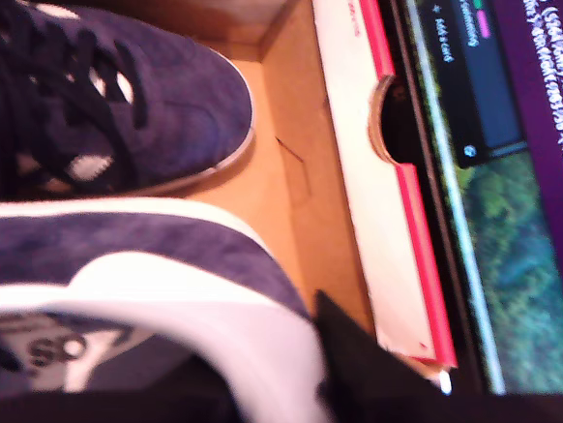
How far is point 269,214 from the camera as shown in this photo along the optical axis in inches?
11.56

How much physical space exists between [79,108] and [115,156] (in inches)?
0.96

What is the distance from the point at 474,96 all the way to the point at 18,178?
18.6cm

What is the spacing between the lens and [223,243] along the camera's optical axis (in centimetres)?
10.1

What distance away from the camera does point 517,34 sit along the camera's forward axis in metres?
0.165

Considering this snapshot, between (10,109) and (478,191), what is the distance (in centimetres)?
18.5

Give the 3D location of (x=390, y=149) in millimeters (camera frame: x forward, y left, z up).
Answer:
(210, -52, 30)

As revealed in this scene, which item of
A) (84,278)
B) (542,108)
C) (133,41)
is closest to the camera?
(84,278)

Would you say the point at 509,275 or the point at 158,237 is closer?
the point at 158,237

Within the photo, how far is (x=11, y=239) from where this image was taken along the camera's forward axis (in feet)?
0.301

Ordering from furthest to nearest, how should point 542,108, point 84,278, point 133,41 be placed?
point 133,41
point 542,108
point 84,278

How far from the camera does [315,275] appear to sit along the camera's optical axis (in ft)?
0.909

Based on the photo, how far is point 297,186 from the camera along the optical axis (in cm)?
28.8

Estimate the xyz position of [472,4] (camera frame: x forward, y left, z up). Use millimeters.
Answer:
(179, -78, 85)

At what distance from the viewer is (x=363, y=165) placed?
0.710 ft

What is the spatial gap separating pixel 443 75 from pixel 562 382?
0.131 m

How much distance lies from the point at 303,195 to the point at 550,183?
0.484ft

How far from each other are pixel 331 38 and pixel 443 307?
0.147 meters

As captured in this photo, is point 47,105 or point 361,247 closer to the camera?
point 47,105

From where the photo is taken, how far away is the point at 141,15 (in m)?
0.259

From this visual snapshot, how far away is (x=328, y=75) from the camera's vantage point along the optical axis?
23.7 centimetres

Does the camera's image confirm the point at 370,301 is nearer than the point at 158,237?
No

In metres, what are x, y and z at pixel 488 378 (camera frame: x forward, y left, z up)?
(0.187, -0.087, -0.071)
